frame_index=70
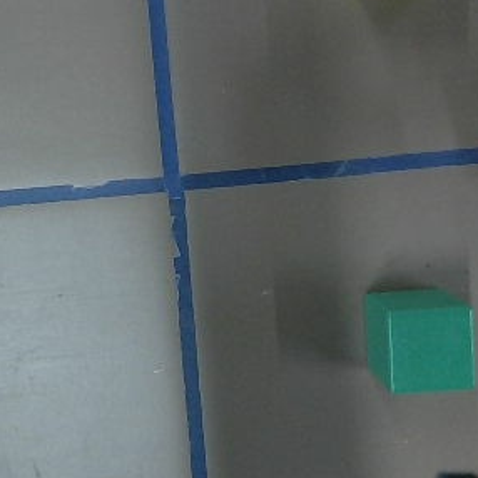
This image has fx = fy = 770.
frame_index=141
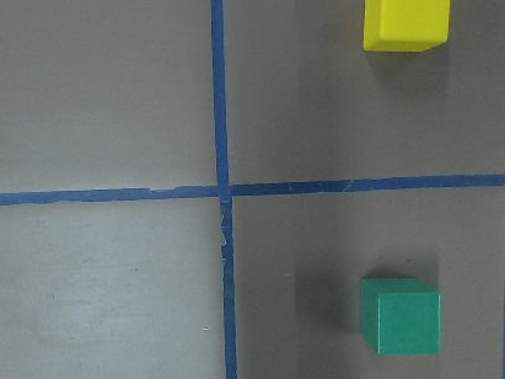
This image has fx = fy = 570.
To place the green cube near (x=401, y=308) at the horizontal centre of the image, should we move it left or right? left
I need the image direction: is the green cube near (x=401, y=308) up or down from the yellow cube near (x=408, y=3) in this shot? down
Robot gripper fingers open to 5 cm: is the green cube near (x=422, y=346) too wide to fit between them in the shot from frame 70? yep
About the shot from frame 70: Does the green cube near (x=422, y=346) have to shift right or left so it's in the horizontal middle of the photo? left
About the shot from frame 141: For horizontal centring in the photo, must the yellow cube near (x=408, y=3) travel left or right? left
